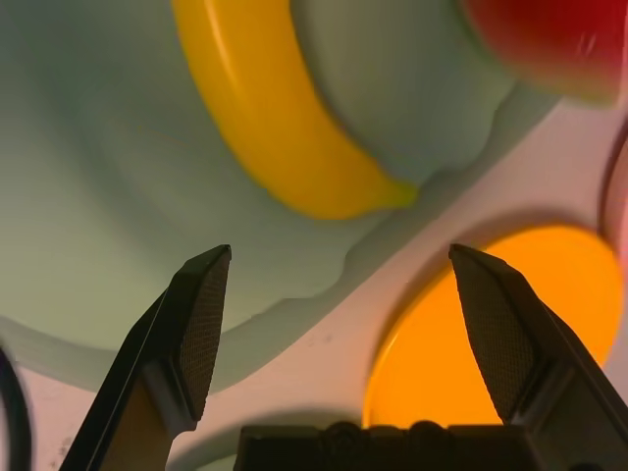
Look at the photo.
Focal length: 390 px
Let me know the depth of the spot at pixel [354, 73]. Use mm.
About 162 mm from the camera.
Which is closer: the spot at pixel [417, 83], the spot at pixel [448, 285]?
That would be the spot at pixel [417, 83].
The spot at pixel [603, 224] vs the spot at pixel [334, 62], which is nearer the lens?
The spot at pixel [334, 62] is nearer.
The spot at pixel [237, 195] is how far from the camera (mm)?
It's about 166 mm away.
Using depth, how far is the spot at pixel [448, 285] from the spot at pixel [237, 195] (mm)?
It comes to 126 mm.
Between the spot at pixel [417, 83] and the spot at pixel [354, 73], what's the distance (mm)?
The distance is about 31 mm.
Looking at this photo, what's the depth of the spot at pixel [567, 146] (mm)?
Around 213 mm.
